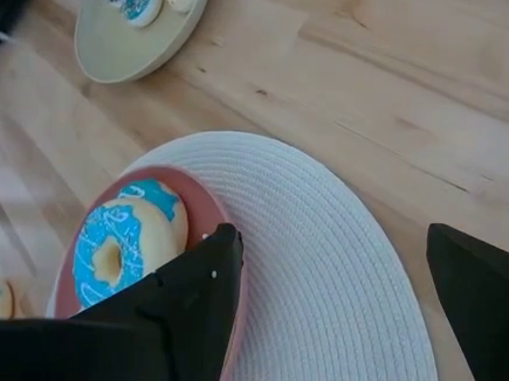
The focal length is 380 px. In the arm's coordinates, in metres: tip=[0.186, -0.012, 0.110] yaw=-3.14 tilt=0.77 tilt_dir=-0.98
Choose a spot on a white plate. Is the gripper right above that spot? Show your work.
White plate: at (123, 53)
Where the gripper would land: (421, 257)
Offset right in the image ≈ -0.292 m
Offset up in the image ≈ 0.216 m
Image right, in the arm's axes = (cos(yaw), sin(yaw)) = (cos(-3.14), sin(-3.14)) = (-1.000, -0.002)
Image up, in the arm's axes = (-sin(yaw), cos(yaw)) = (0.002, -1.000)
Move = offset right × image right + offset up × image up = -0.292 × (-1.000, -0.002) + 0.216 × (0.002, -1.000) = (0.292, -0.215) m
New position = tip + move = (0.186, -0.012) + (0.292, -0.215) = (0.478, -0.227) m
Distance to move = √(0.292² + (-0.215)²) = 0.363 m
Lined up (within 0.02 m)? 0.363 ≥ 0.02, so no
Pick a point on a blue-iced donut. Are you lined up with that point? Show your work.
Blue-iced donut: at (125, 246)
Where the gripper would land: (421, 257)
Offset right in the image ≈ -0.168 m
Offset up in the image ≈ 0.006 m
Image right, in the arm's axes = (cos(yaw), sin(yaw)) = (cos(-3.14), sin(-3.14)) = (-1.000, -0.002)
Image up, in the arm's axes = (-sin(yaw), cos(yaw)) = (0.002, -1.000)
Move = offset right × image right + offset up × image up = -0.168 × (-1.000, -0.002) + 0.006 × (0.002, -1.000) = (0.168, -0.006) m
New position = tip + move = (0.186, -0.012) + (0.168, -0.006) = (0.354, -0.018) m
Distance to move = √(0.168² + (-0.006)²) = 0.168 m
Lined up (within 0.02 m)? 0.168 ≥ 0.02, so no
